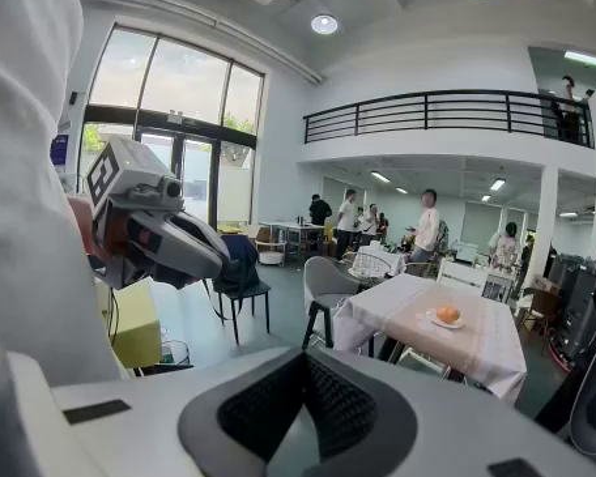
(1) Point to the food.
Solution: (448, 315)
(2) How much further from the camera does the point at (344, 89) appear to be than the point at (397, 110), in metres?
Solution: 0.89 m.
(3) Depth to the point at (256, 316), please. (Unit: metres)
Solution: 1.97 m.
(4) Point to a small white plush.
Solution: I can't see the small white plush here.
